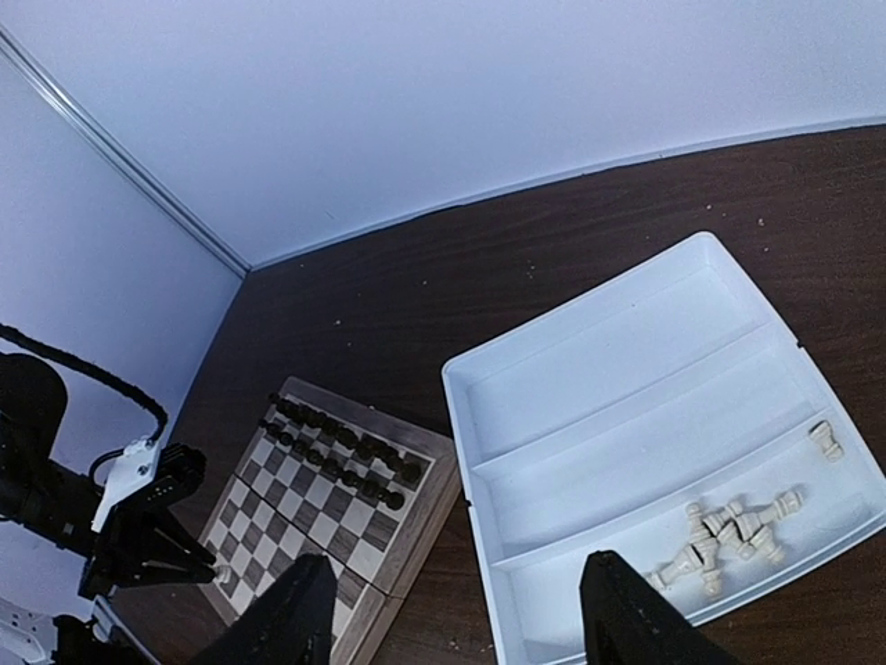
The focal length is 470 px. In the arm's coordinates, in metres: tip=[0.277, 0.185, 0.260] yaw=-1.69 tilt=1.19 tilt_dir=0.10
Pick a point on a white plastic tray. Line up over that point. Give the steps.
White plastic tray: at (662, 391)
Where the gripper would land: (642, 622)
Gap right in the image ≈ 0.050 m
Gap up in the image ≈ 0.160 m
Image right, in the arm's axes = (cos(yaw), sin(yaw)) = (cos(-1.69), sin(-1.69)) = (-0.119, -0.993)
Image up, in the arm's axes = (-sin(yaw), cos(yaw)) = (0.993, -0.119)
Move = gap right × image right + gap up × image up = 0.050 × (-0.119, -0.993) + 0.160 × (0.993, -0.119) = (0.153, -0.069) m
New position = tip + move = (0.277, 0.185) + (0.153, -0.069) = (0.430, 0.116) m
Length of the move = √(0.153² + (-0.069)²) = 0.168 m
Lined up before moving (within 0.02 m)? 0.168 ≥ 0.02, so no
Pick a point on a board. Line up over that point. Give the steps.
Board: at (284, 509)
Where the gripper would land: (642, 622)
Gap right in the image ≈ -0.325 m
Gap up in the image ≈ 0.135 m
Image right, in the arm's axes = (cos(yaw), sin(yaw)) = (cos(-1.69), sin(-1.69)) = (-0.119, -0.993)
Image up, in the arm's axes = (-sin(yaw), cos(yaw)) = (0.993, -0.119)
Move = gap right × image right + gap up × image up = -0.325 × (-0.119, -0.993) + 0.135 × (0.993, -0.119) = (0.173, 0.307) m
New position = tip + move = (0.277, 0.185) + (0.173, 0.307) = (0.450, 0.492) m
Length of the move = √(0.173² + 0.307²) = 0.352 m
Lined up before moving (within 0.02 m)? 0.352 ≥ 0.02, so no
